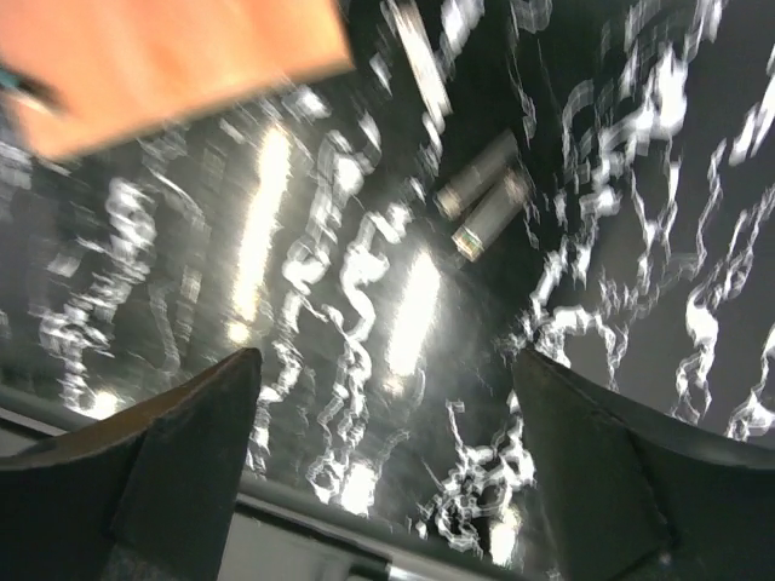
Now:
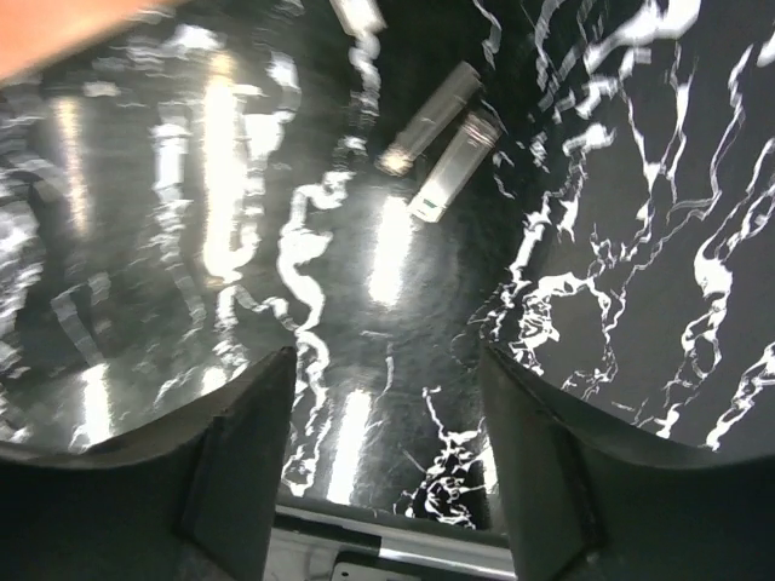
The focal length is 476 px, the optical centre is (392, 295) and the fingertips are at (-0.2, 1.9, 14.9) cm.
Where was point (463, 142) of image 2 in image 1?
[502, 193]
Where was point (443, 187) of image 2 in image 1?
[484, 228]
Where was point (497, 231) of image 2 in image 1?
[523, 269]
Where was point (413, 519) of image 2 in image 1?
[425, 537]
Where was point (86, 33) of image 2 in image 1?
[231, 91]
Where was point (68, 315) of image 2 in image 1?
[159, 308]
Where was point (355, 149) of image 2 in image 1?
[417, 193]
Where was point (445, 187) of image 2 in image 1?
[485, 228]
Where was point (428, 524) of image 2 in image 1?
[438, 545]
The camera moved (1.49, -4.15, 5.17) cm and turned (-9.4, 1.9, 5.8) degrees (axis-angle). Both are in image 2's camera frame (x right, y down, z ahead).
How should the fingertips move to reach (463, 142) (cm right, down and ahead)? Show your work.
Same point in image 1: (502, 193)
Lens distortion: small
With the camera's turn undone = (502, 193) rotated by (9.4, -1.9, -5.8) degrees = (475, 98)
Disparity in y = 98 - 142 = -44 px
Pixels from centre = 98 - 295 = -197 px
Depth = (focal length * move down - pixels from centre * move ahead) / disparity = (476 * (-4.15) - (-197) * 5.17) / (-44) = (-1975.4 - (-1018.49)) / (-44) = -956.91 / (-44) = 21.7 cm
Right of the camera = (x - centre x) * depth / focal length = (463 - 392) * 21.7 / 476 = 3.2 cm
Down from the camera = (y - centre y) * depth / focal length = (142 - 295) * 21.7 / 476 = -7.0 cm
Offset = (right, down, depth) - fingertips = (3.2, -7.0, 21.7) - (-0.2, 1.9, 14.9) = (3.4, -8.9, 6.8) cm
Is that point where the fingertips would close? no
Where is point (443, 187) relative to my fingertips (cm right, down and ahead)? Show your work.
Same point in image 1: (484, 228)
Lens distortion: small
With the camera's turn undone = (484, 228) rotated by (9.4, -1.9, -5.8) degrees = (459, 138)
Disparity in y = 138 - 187 = -49 px
Pixels from centre = 138 - 295 = -157 px
Depth = (focal length * move down - pixels from centre * move ahead) / disparity = (476 * (-4.15) - (-157) * 5.17) / (-49) = (-1975.4 - (-811.69)) / (-49) = -1163.71 / (-49) = 23.7 cm
Right of the camera = (x - centre x) * depth / focal length = (443 - 392) * 23.7 / 476 = 2.5 cm
Down from the camera = (y - centre y) * depth / focal length = (187 - 295) * 23.7 / 476 = -5.4 cm
Offset = (right, down, depth) - fingertips = (2.5, -5.4, 23.7) - (-0.2, 1.9, 14.9) = (2.7, -7.3, 8.8) cm
Is that point where the fingertips would close? no
